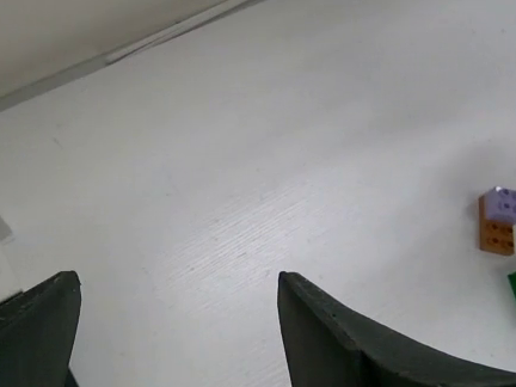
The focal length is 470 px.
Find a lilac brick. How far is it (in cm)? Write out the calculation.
Location: (504, 203)
Edge pixels: (501, 222), (508, 189)
Apparent span = √((508 - 501)² + (222 - 189)²) = 34 px
Real span ≈ 3.4 cm
Depth = focal length × real span / apparent span = 470 × 3.4 / 34 = 47.0 cm
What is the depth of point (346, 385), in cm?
8.2
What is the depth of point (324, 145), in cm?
52.4
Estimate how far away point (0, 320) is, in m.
0.102
